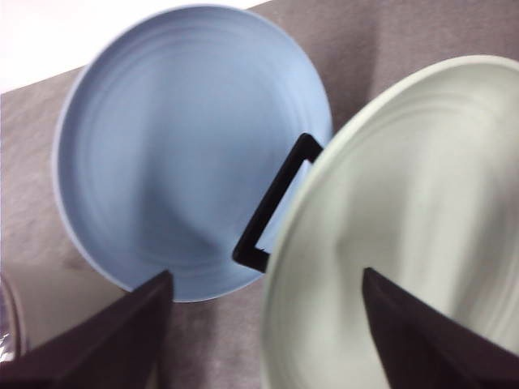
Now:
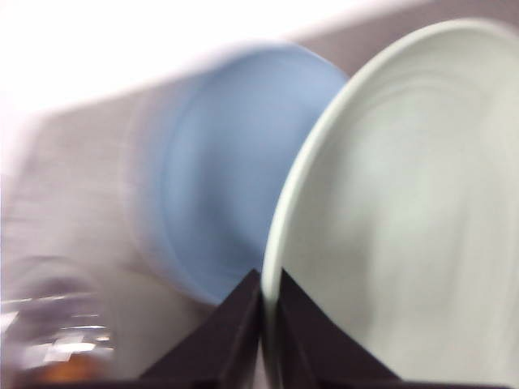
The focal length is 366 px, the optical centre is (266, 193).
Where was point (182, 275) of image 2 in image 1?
[111, 270]
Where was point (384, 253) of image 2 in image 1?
[323, 230]
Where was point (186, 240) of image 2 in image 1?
[113, 230]
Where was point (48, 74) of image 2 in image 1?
out of view
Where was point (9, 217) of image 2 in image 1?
out of view
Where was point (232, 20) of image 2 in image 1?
out of view
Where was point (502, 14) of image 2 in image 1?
out of view
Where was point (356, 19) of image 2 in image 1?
out of view
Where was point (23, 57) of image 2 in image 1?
out of view
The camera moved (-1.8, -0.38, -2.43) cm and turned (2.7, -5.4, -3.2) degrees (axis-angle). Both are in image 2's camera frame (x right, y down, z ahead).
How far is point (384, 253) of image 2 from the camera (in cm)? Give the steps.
Same point in image 1: (323, 230)
Lens distortion: small
Corrected for the turn = (323, 230) rotated by (-2.7, 5.4, 3.2) degrees = (357, 253)
Disparity in x = 357 − 384 = -27 px
Pixels from centre = 357 − 266 = 91 px
Depth = (focal length × move right − pixels from centre × move ahead) ÷ disparity = (366 × (-1.8) − 91 × (-2.43)) ÷ (-27) = (-658.8 − (-221.13)) ÷ (-27) = -437.67 ÷ (-27) = 16.2 cm
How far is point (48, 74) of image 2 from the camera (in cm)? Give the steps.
Same point in image 1: out of view, so can't triangulate
Estimated depth ≈ 71.6 cm
